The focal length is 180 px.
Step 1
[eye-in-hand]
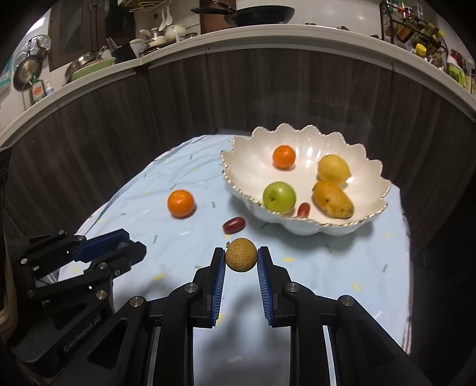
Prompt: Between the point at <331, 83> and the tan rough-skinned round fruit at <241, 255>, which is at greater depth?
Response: the point at <331, 83>

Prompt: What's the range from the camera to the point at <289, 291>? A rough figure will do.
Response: about 7 cm

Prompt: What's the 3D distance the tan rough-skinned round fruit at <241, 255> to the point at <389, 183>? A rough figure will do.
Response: about 26 cm

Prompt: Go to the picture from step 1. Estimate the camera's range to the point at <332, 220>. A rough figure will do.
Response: about 25 cm

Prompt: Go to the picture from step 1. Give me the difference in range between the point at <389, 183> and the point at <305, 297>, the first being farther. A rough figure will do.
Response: about 14 cm

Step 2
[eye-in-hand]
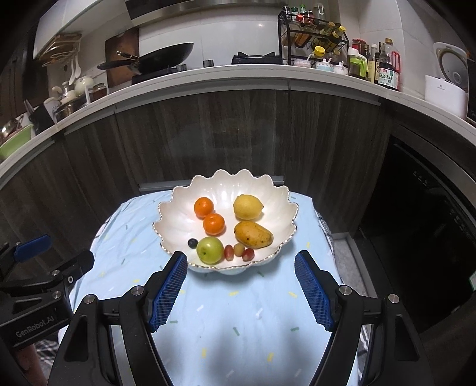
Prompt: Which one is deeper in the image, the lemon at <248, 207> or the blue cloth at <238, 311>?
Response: the lemon

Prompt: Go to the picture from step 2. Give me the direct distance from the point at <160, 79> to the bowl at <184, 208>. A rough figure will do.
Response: about 39 cm

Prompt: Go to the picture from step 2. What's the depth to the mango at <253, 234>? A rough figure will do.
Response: about 33 cm

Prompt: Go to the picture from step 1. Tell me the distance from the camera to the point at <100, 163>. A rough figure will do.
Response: about 61 cm

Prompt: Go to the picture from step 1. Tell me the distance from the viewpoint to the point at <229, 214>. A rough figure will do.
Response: about 29 cm

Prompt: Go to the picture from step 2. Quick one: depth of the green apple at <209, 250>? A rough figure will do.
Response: about 30 cm

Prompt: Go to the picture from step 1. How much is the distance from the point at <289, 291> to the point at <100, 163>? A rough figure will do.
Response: about 85 cm

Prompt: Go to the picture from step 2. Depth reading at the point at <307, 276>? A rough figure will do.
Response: about 9 cm

